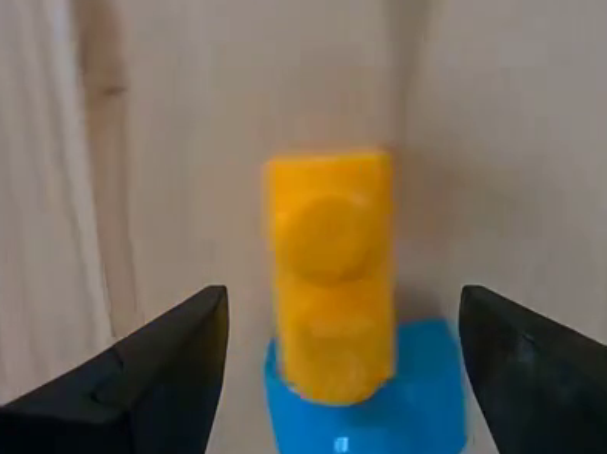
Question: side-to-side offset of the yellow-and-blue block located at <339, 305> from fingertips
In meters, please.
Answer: left: 0.001 metres

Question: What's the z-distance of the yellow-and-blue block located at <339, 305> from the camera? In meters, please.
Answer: 0.128 metres

